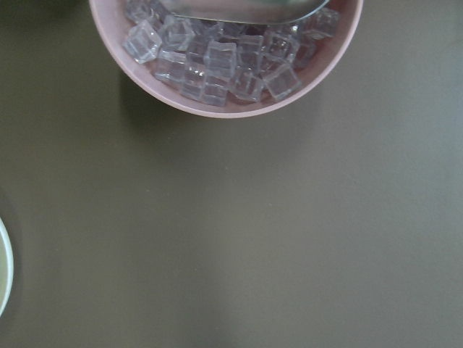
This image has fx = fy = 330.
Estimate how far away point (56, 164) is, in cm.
34.0
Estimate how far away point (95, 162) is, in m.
0.340
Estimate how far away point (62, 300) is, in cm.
34.5
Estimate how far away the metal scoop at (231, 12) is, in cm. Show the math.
Real size ≈ 11.4 cm
Opposite edges: (171, 12), (314, 12)
Apparent size = 314 − 171 = 143 px
Depth = focal length × real size / apparent size = 330 × 11.4 / 143 = 26.3 cm
